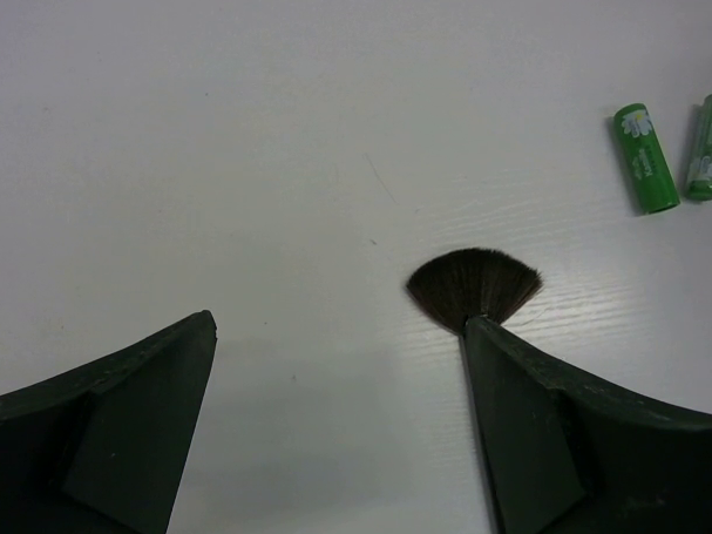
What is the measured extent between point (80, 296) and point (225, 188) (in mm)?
109

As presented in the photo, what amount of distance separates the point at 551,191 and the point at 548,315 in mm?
78

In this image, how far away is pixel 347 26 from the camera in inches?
12.18

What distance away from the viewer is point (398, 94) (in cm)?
30.0

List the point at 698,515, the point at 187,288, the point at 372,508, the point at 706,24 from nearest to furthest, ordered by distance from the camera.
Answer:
the point at 698,515 → the point at 372,508 → the point at 187,288 → the point at 706,24

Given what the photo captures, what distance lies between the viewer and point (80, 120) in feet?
0.979

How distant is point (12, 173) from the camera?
0.959 ft

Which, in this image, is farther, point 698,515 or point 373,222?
point 373,222

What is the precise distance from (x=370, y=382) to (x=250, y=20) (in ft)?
0.825

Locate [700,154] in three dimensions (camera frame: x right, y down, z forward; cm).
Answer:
(21.2, -6.9, 27.8)

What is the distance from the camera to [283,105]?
29.9 centimetres

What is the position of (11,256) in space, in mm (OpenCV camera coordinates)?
(-213, -6, 282)

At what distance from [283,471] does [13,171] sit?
0.828 ft

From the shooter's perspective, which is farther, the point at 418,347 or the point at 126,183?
the point at 126,183

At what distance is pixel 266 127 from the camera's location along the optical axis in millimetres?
296

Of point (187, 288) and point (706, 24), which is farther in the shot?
point (706, 24)

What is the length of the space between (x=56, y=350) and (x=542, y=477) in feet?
0.926

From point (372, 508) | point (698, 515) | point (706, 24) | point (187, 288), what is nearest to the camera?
point (698, 515)

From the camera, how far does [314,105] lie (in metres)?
0.299

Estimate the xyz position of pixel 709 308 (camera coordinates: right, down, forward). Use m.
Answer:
(0.213, 0.025, 0.273)

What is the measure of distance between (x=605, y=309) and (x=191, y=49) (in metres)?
0.314

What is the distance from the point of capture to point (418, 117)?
297 mm

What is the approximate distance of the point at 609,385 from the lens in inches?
3.47
